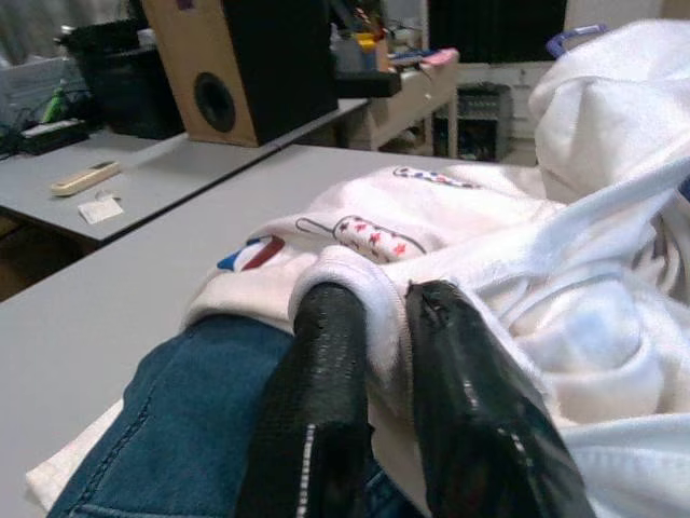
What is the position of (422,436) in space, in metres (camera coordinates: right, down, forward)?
(0.012, 0.028, 0.070)

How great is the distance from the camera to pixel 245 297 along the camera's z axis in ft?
0.683

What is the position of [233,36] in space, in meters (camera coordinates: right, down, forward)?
(-0.194, -0.381, 0.735)

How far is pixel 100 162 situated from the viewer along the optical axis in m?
0.887

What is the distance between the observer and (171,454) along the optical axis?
0.587ft

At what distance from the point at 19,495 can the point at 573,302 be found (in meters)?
0.357

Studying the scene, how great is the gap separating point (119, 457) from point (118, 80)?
964 millimetres

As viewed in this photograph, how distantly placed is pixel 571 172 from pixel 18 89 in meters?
1.291

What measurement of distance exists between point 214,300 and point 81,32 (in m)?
1.017

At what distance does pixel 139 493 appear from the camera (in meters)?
0.173

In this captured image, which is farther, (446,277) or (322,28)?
(322,28)

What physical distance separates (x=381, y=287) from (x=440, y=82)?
1334mm

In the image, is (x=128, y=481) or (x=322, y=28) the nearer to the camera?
(x=128, y=481)

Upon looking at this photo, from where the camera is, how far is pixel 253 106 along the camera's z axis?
0.797 metres

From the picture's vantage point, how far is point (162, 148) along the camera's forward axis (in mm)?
910

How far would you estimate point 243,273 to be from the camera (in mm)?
232

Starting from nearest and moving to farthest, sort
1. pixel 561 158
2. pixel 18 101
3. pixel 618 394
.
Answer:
1. pixel 618 394
2. pixel 561 158
3. pixel 18 101

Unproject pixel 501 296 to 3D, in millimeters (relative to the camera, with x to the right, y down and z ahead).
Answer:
(39, 9, 113)

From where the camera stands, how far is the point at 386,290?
0.302 ft

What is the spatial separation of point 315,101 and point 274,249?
0.742 meters

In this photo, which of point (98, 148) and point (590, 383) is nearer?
point (590, 383)

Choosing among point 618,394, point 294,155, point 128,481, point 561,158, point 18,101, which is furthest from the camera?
point 18,101

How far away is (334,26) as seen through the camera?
107.4 centimetres
